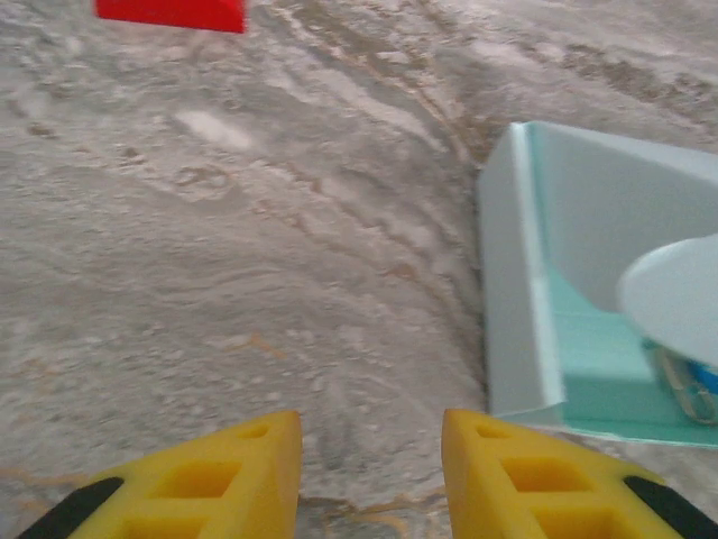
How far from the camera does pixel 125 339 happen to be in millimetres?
147

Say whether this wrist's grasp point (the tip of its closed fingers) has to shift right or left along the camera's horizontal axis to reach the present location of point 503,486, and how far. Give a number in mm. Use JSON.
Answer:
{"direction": "right", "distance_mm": 18}

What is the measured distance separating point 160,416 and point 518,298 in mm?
123

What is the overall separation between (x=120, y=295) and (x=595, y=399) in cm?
18.1

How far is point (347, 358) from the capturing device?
15.9 cm

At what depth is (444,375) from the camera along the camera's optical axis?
164mm

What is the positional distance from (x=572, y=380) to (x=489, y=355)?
1.47 inches

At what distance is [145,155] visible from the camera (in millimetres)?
173

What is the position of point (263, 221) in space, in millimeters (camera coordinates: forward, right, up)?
(173, -40, 19)

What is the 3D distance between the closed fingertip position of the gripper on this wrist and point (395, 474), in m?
0.07

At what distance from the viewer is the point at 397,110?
207mm

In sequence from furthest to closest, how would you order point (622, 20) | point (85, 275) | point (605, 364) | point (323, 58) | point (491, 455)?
point (622, 20)
point (323, 58)
point (605, 364)
point (85, 275)
point (491, 455)

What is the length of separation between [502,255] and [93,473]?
15.2 centimetres

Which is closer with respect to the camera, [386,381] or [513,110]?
[386,381]

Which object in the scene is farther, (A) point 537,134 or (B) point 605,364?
(B) point 605,364

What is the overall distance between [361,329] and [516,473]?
99 mm

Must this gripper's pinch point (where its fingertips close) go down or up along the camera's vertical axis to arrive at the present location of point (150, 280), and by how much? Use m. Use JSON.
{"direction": "up", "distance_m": 0.031}

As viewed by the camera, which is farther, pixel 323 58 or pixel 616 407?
pixel 323 58

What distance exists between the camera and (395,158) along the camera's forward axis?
0.20 meters

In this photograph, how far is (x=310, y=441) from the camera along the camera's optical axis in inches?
5.79

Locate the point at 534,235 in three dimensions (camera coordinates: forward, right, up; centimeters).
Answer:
(14.5, 5.6, 1.2)

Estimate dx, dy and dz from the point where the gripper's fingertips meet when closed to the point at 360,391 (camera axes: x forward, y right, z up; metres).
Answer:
(0.063, -0.003, -0.008)

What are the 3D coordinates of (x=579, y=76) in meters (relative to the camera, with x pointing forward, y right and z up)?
(0.240, 0.118, 0.106)

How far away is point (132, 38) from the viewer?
19.3cm

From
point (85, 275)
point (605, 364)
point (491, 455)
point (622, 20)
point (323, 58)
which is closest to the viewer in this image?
point (491, 455)

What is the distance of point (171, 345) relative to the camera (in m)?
0.15

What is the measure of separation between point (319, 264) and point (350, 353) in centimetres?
3.6
